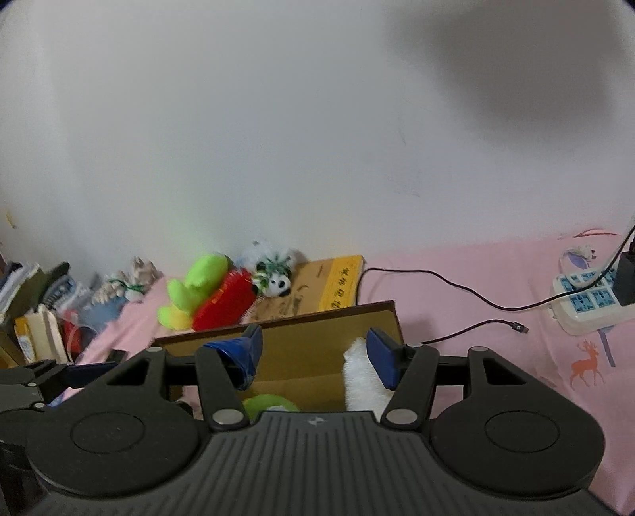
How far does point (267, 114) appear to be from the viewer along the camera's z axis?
1.436ft

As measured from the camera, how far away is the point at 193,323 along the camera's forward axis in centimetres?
49.7

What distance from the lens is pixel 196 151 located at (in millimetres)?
501

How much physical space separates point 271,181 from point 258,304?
222 millimetres

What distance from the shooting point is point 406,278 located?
0.485 meters

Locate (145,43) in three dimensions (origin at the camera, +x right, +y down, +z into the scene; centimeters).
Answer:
(-32.8, -41.1, 37.9)

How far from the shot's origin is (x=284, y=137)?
1.497ft

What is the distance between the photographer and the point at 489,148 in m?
0.384

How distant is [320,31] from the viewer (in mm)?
342

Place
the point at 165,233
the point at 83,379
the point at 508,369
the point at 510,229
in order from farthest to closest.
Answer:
the point at 165,233
the point at 510,229
the point at 83,379
the point at 508,369

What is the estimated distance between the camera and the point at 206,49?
38.2cm

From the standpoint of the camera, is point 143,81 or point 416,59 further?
point 143,81

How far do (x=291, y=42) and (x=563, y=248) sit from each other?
1.882 feet

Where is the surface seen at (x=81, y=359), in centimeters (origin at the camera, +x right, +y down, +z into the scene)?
(-57.2, 24.4, 51.5)

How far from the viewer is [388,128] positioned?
412 millimetres

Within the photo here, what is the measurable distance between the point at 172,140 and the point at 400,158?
1.388 ft

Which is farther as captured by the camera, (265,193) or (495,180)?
(265,193)

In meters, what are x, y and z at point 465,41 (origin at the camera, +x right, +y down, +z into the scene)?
(0.213, -0.311, 0.300)

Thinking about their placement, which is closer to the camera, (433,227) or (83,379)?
(83,379)

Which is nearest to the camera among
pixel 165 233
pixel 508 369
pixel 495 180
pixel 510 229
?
pixel 508 369

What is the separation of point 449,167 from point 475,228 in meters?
0.125

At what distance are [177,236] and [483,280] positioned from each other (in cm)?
63.6

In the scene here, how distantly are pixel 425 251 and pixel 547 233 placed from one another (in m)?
0.251
